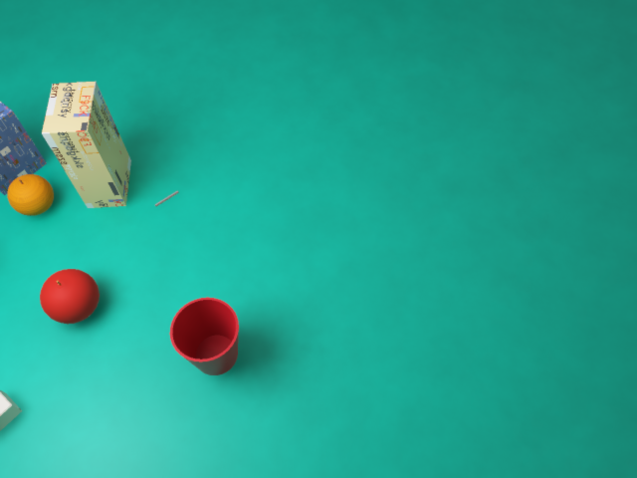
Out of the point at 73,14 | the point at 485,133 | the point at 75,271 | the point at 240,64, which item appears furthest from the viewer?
the point at 73,14

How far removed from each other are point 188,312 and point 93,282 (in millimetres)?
154

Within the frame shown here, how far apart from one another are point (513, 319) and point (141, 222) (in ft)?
1.798

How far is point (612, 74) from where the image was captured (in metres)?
1.026

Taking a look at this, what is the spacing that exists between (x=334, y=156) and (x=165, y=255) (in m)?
0.304

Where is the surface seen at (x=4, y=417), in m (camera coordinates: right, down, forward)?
(-0.380, 0.216, 0.710)

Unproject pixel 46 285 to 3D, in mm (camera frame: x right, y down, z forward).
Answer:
(-349, 59, 752)

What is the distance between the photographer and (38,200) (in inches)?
33.25

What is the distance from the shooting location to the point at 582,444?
710 millimetres

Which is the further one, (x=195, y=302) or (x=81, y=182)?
(x=81, y=182)

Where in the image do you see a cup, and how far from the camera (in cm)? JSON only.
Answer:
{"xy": [206, 335], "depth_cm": 77.2}

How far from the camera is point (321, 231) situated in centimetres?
86.4

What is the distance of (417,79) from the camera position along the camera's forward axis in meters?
1.021

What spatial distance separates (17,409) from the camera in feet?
2.367

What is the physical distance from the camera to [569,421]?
723 mm

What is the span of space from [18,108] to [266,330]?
0.591m

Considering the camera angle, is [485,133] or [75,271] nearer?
[75,271]

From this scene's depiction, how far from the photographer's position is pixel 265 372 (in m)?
0.756
